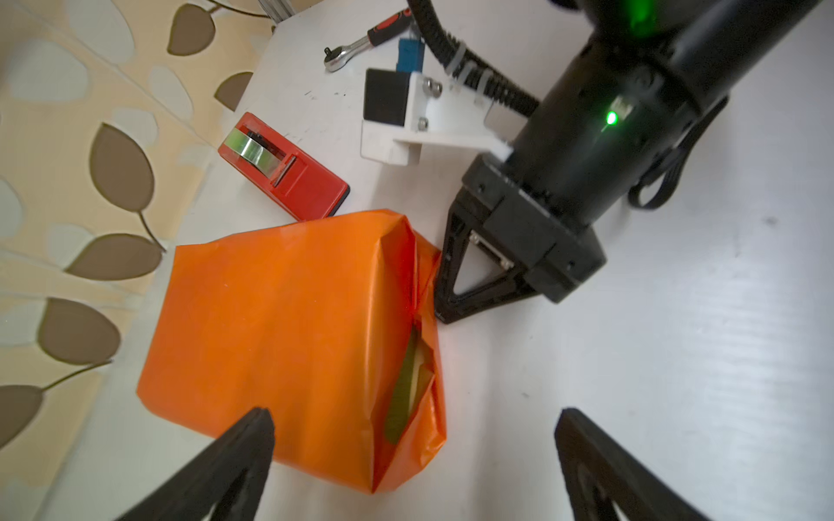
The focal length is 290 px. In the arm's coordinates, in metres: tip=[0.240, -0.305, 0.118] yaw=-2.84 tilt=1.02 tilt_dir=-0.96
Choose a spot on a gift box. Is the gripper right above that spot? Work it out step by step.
Gift box: pixel (400, 402)
Spot straight below the gripper: (491, 425)
Gap right in the image ≈ -0.042 m
Gap up in the image ≈ 0.012 m
Image right, in the arm's axes = (cos(yaw), sin(yaw)) = (cos(-2.84), sin(-2.84)) = (-0.955, -0.297)
Image up, in the arm's axes = (-sin(yaw), cos(yaw)) = (0.297, -0.955)
Move = gap right · image right + gap up · image up = -0.042 · (-0.955, -0.297) + 0.012 · (0.297, -0.955) = (0.044, 0.001) m
New position = tip + move = (0.240, -0.305) + (0.044, 0.001) = (0.284, -0.304) m
Distance to move = √(0.044² + 0.001²) = 0.044 m
Lined up (within 0.02 m)? 0.044 ≥ 0.02, so no
